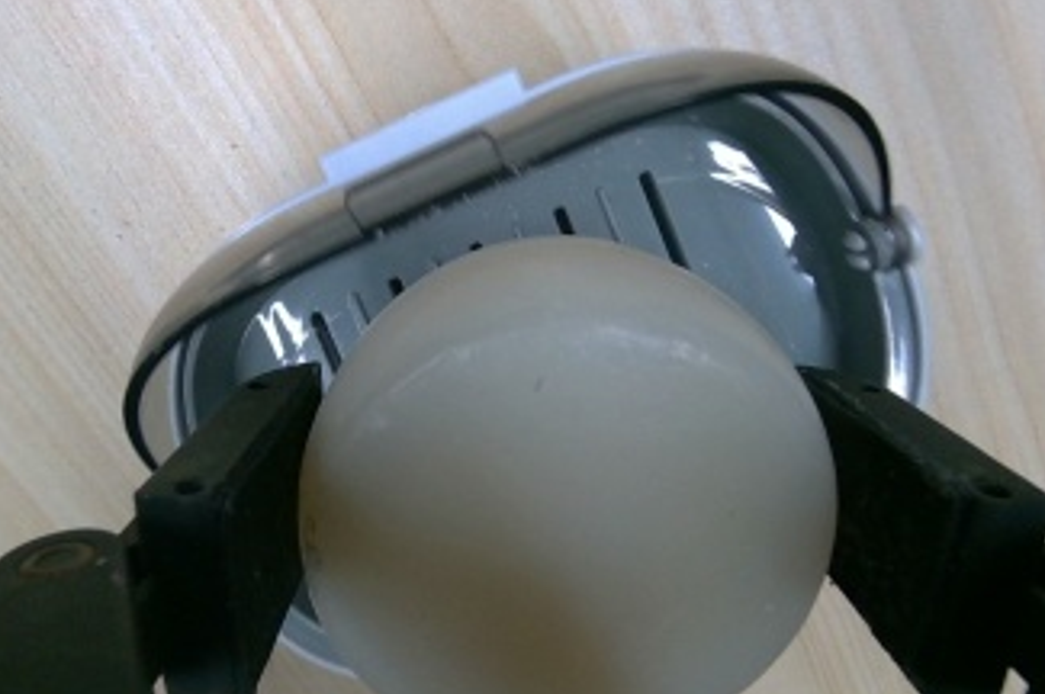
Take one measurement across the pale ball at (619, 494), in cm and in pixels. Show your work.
Actual span ≈ 6.2 cm
Edge pixels: (303, 494), (834, 494)
Apparent span = 834 - 303 = 531 px
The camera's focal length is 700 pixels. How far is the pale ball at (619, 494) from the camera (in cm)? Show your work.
Depth = focal length · actual span / apparent span = 700 · 6.2 / 531 = 8.2 cm
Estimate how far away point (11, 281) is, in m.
0.155
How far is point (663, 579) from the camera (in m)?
0.079
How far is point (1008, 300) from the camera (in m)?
0.163
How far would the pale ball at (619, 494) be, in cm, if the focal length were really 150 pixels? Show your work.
Depth = focal length · actual span / apparent span = 150 · 6.2 / 531 = 1.8 cm
